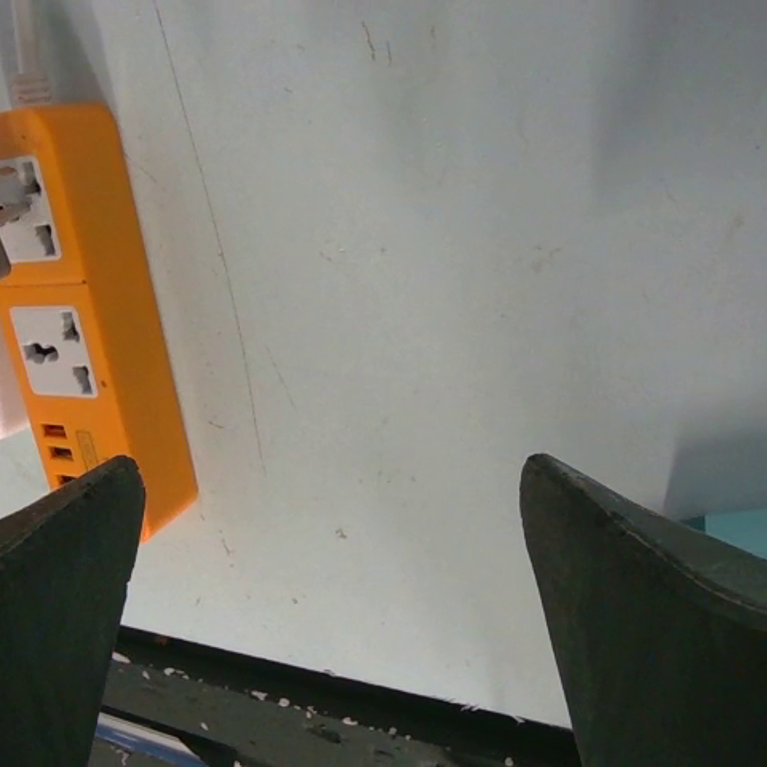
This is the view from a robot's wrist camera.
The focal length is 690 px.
1. Someone sharing the camera's viewpoint is told to glance toward the orange power strip. With 12 o'clock straight ahead, should they glance nearer 3 o'clock or 9 o'clock?
9 o'clock
2. Where would you grab the orange power strip, its left or right side, to pull it out toward the nearest side edge of the image?
left
